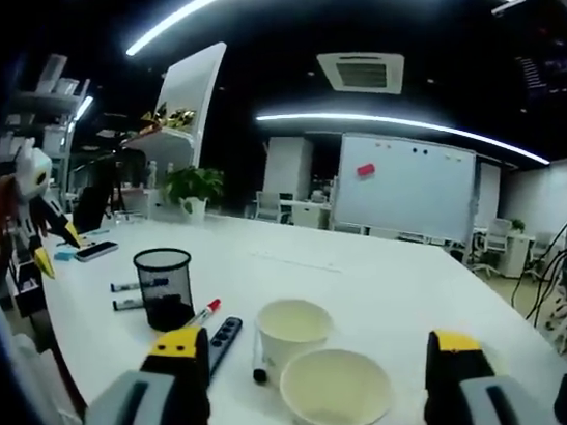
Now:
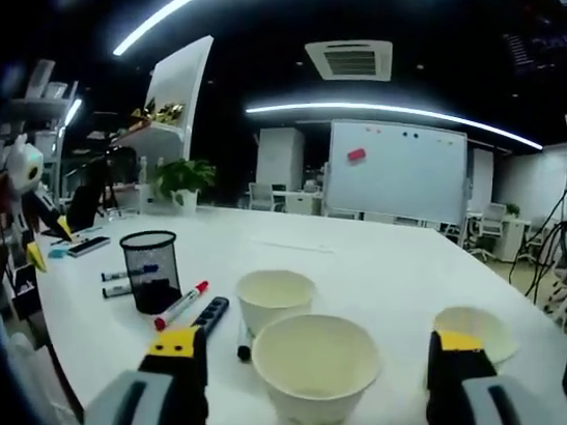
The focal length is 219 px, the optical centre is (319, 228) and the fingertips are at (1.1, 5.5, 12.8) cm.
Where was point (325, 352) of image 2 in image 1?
[341, 382]
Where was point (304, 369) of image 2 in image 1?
[320, 396]
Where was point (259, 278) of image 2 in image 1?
[277, 308]
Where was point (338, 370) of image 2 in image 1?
[352, 401]
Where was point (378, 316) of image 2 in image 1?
[386, 341]
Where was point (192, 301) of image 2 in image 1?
[205, 319]
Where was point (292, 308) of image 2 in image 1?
[311, 342]
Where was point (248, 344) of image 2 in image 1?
[264, 368]
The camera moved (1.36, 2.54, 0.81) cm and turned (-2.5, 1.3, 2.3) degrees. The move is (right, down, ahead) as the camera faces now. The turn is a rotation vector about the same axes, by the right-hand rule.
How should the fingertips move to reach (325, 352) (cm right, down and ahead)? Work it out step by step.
Same point in image 1: (341, 382)
Lens distortion: too large to triangulate
Depth by eye ≈ 13.6 cm
Right of the camera ≈ 0.4 cm
Down from the camera ≈ 8.7 cm
From the fingertips = (right, down, depth) - fingertips = (0.4, 8.7, 13.6) - (1.1, 5.5, 12.8) = (-0.7, 3.2, 0.8) cm
Between the fingers? no
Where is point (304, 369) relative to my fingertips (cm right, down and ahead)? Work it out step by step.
Same point in image 1: (320, 396)
Lens distortion: too large to triangulate
Depth by eye ≈ 13.6 cm
Right of the camera ≈ -1.1 cm
Down from the camera ≈ 10.3 cm
From the fingertips = (right, down, depth) - fingertips = (-1.1, 10.3, 13.6) - (1.1, 5.5, 12.8) = (-2.2, 4.8, 0.8) cm
Between the fingers? no
